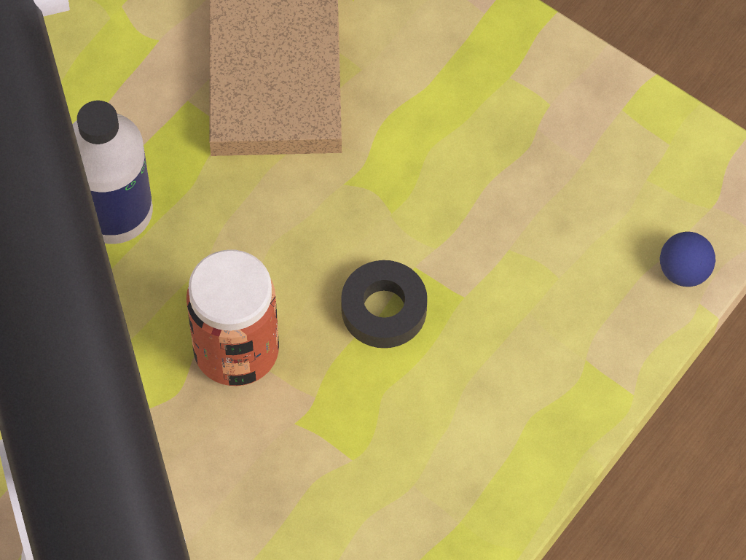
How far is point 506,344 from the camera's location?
81.16 inches

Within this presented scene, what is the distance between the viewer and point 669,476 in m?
2.93

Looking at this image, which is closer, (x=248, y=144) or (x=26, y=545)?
(x=26, y=545)

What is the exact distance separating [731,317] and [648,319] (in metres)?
0.96

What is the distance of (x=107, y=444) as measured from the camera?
1250 mm

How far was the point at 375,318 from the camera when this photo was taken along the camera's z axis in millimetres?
2050

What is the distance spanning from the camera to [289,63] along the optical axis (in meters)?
2.14

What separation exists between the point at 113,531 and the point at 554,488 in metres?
0.81

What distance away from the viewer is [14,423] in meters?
1.26

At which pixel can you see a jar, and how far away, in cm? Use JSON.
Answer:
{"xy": [232, 318], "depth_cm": 194.6}

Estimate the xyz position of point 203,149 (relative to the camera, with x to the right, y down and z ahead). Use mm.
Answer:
(-135, -104, 2136)

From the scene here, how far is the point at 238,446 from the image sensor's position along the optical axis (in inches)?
79.67

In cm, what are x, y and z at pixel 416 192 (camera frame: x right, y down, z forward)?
(3.4, -6.9, 211.9)

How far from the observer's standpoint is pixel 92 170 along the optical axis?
6.571 feet

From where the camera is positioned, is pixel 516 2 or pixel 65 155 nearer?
pixel 65 155

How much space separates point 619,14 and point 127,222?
1.24m

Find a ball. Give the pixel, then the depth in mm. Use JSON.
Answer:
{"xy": [687, 259], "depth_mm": 2049}

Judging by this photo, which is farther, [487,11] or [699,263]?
[487,11]

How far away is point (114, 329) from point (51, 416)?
0.178ft
